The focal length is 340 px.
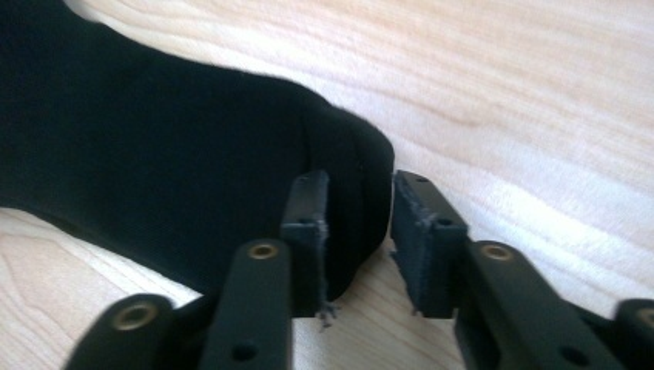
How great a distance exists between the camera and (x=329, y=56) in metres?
0.146

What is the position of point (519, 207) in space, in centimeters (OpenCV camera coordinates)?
(7.0, 0.8, 12.0)

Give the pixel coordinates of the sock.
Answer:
(153, 154)

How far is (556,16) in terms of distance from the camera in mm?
141

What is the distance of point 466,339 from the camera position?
0.071 metres

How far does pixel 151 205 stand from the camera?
0.391 feet

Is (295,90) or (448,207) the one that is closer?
(448,207)

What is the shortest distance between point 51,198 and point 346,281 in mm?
113

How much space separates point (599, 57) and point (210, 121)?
157 mm

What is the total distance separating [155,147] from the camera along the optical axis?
0.422 feet

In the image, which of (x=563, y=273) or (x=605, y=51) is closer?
(x=563, y=273)

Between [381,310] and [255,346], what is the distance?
7.4 centimetres

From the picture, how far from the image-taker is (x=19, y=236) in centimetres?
13.3

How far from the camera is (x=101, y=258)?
12.6cm

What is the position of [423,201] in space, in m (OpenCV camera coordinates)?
(0.025, 0.004, 0.084)

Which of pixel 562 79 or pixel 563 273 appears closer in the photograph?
pixel 563 273

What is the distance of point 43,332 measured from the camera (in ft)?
0.402

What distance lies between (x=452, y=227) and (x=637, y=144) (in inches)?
4.03
